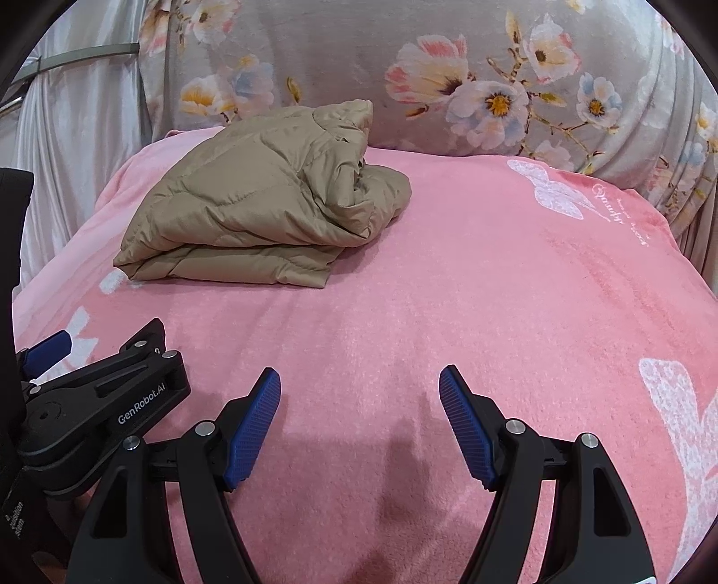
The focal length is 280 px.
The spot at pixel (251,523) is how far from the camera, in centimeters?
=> 8.8 cm
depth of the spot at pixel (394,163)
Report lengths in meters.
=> 0.472 m
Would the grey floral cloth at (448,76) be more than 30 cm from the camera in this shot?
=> yes
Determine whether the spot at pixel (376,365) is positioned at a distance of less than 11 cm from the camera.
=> no
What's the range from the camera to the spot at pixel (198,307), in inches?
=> 7.6 in
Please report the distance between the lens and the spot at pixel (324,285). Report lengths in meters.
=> 0.211 m
